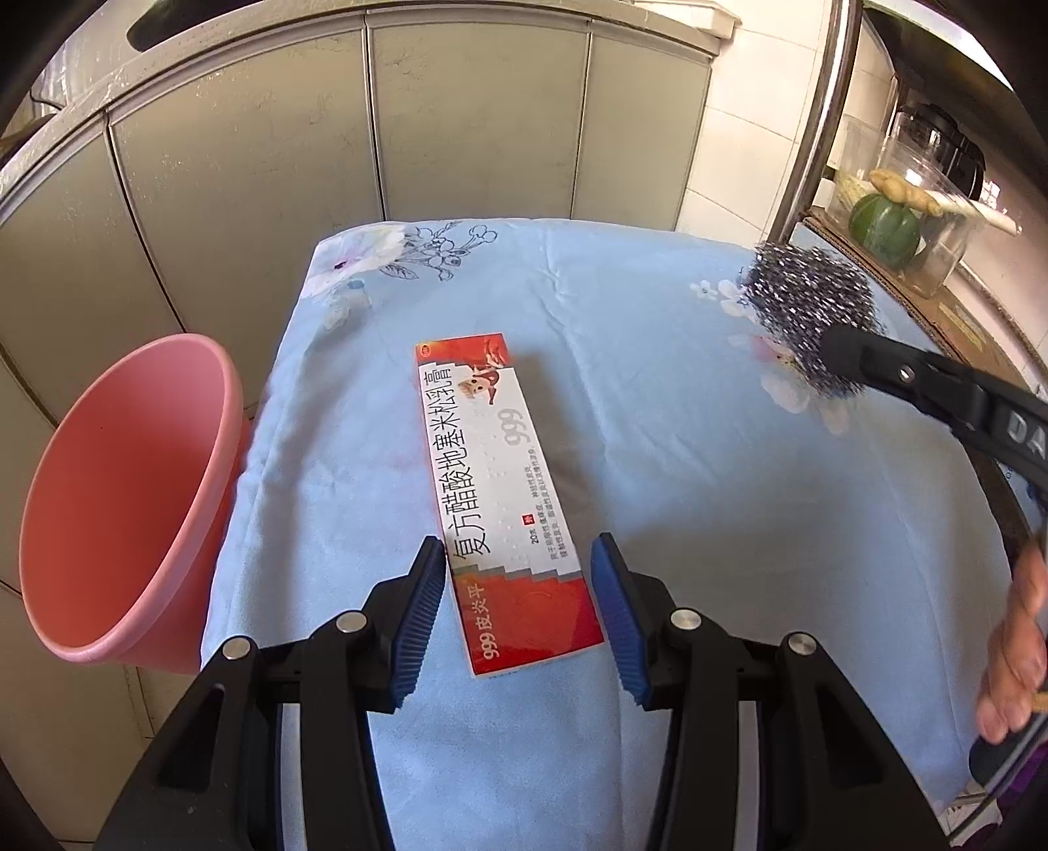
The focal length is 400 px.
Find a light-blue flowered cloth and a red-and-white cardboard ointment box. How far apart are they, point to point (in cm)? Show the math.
Light-blue flowered cloth: pixel (780, 509), depth ≈ 16.4 cm
Red-and-white cardboard ointment box: pixel (525, 607), depth ≈ 11.4 cm
Gap in the image plane ≈ 12.5 cm
Depth gap = 16.4 - 11.4 = 5.0 cm
Straight-line distance = √(gap in the image plane² + depth gap²) = √(12.5² + 5.0²) = 13.5 cm
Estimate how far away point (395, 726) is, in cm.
10.6
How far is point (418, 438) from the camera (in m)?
0.175
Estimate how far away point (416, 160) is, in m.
0.527
